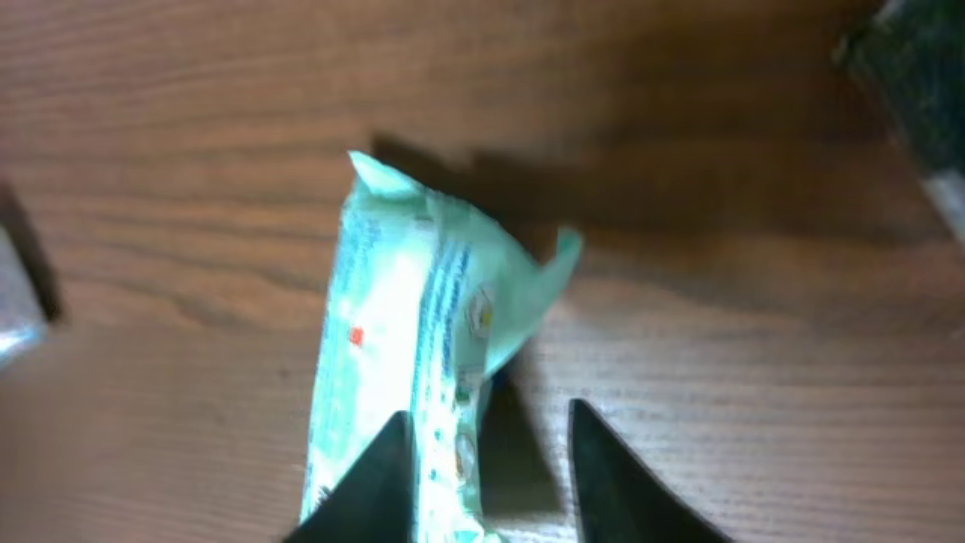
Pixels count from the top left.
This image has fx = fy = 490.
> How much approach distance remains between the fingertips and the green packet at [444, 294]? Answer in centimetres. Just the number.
2.0
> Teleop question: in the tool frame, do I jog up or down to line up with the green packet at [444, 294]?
up
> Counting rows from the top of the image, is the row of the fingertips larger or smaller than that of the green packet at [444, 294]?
larger
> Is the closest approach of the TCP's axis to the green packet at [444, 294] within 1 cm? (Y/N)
N
